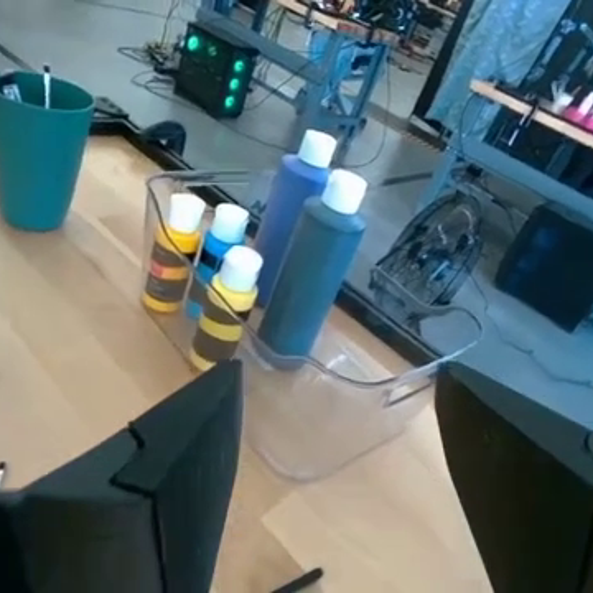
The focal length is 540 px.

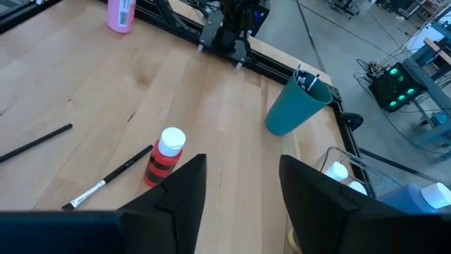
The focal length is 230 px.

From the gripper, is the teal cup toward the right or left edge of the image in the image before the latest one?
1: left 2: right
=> 1
